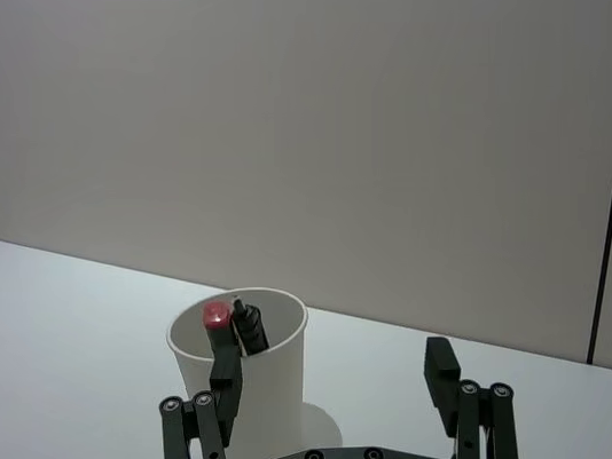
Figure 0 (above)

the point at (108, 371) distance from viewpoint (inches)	17
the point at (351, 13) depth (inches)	15
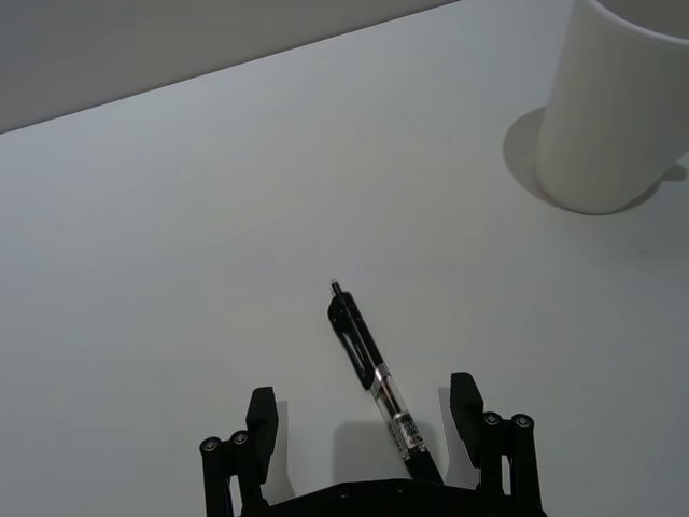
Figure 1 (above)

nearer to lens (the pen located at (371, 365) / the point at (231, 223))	pen located at (371, 365)
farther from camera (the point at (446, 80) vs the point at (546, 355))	point at (446, 80)
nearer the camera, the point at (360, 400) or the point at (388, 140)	point at (360, 400)
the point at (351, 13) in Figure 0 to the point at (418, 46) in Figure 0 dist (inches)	3
